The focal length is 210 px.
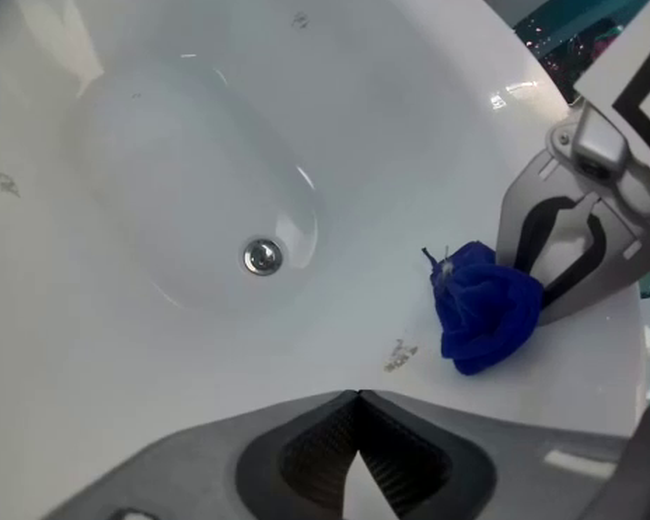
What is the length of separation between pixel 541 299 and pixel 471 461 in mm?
116

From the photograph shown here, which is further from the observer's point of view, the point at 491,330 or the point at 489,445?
the point at 491,330

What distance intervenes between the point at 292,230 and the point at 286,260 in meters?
0.054

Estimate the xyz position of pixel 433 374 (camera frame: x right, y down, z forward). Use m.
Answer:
(0.089, 0.095, 0.143)

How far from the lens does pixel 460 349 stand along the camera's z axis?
11.9 centimetres

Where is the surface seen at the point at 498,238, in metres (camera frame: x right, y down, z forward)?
(0.122, -0.019, 0.122)

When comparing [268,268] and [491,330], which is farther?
[268,268]

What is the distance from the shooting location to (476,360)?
0.359 feet

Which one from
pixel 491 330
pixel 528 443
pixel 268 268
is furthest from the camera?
pixel 268 268

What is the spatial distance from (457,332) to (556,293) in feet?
0.245

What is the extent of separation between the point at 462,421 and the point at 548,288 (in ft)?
0.383

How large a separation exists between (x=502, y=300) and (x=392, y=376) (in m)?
0.114

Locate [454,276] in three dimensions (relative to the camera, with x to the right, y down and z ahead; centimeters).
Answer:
(9.4, 1.0, 13.6)

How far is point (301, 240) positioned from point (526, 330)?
0.345 meters

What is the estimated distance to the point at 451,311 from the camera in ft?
0.467

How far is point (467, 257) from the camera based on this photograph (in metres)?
0.147

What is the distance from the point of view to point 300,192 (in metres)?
0.394

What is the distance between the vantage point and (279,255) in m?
0.378

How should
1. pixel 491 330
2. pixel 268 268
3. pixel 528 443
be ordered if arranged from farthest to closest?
pixel 268 268, pixel 491 330, pixel 528 443

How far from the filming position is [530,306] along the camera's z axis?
0.285 ft

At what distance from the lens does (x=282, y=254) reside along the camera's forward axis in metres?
0.378

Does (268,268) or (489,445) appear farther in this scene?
(268,268)

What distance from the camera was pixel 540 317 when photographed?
0.325ft
